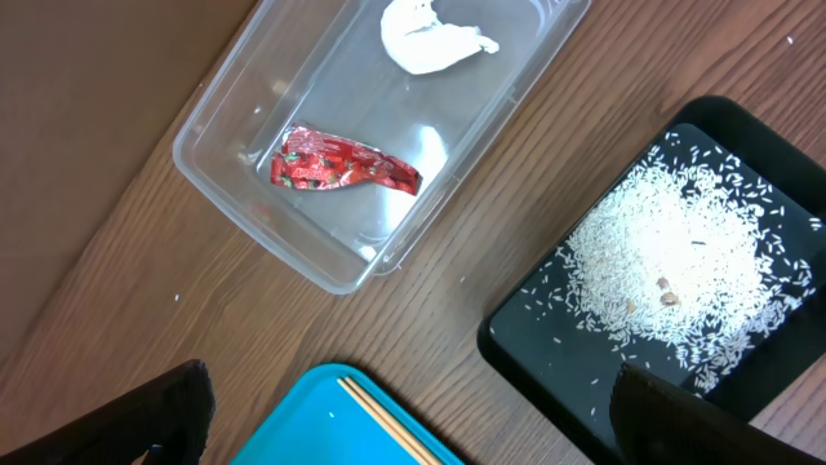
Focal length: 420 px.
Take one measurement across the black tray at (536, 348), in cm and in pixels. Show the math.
Real size ≈ 28.1 cm
Opposite edges: (564, 433), (815, 164)
Apparent size = √((815 − 564)² + (433 − 164)²) = 368 px
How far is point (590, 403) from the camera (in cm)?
35.5
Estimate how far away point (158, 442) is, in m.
0.077
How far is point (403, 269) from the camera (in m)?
0.392
